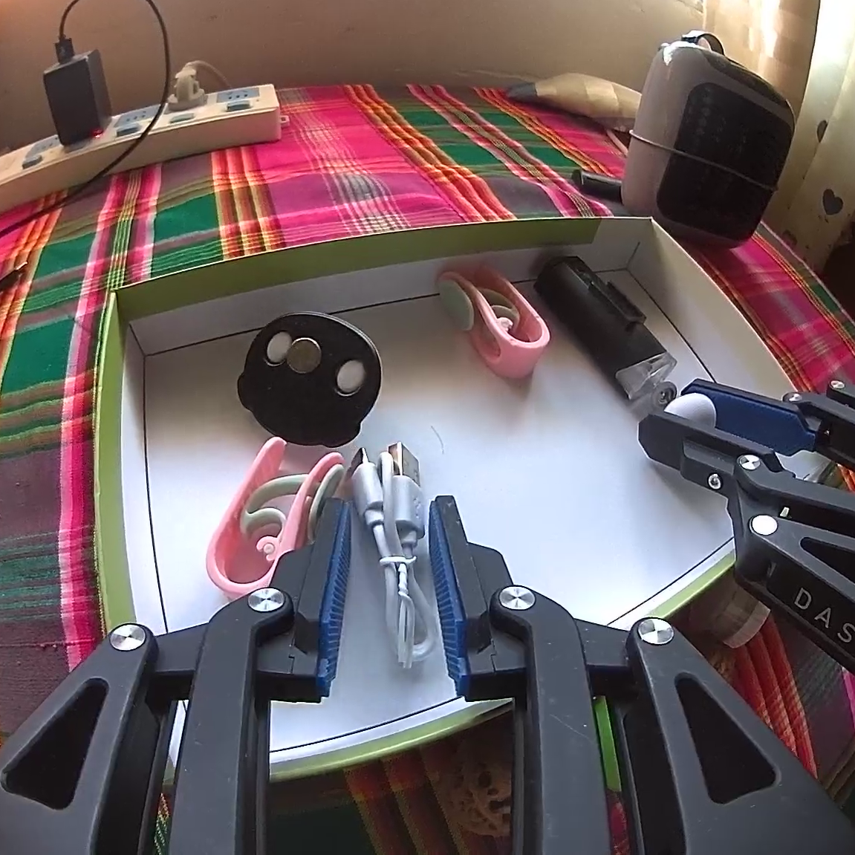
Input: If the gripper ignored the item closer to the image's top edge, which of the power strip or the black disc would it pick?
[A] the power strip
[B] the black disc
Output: [B]
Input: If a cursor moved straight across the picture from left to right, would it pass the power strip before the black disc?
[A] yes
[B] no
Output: [A]
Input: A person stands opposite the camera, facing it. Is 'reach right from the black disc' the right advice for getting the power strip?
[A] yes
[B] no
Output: [A]
